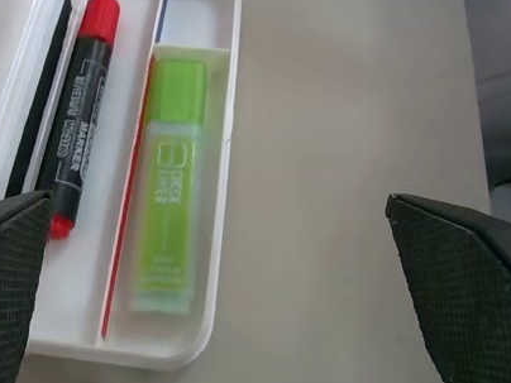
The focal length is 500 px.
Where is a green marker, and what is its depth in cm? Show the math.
Position in the image: (163, 282)
Edge pixels: (143, 184), (199, 188)
Apparent size = sqrt((199 - 143)^2 + (188 - 184)^2) = 56 px
True size ≈ 2.2 cm
Depth = focal length * true size / apparent size = 500 * 2.2 / 56 = 19.6 cm
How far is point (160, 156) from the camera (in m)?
0.207
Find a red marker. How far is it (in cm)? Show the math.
Position in the image: (66, 162)
Edge pixels: (57, 110), (96, 119)
Apparent size = sqrt((96 - 57)^2 + (119 - 110)^2) = 40 px
True size ≈ 1.7 cm
Depth = focal length * true size / apparent size = 500 * 1.7 / 40 = 21.2 cm
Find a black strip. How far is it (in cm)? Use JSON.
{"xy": [48, 71], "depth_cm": 23.0}
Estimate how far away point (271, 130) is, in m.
0.220
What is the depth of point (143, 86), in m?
0.224
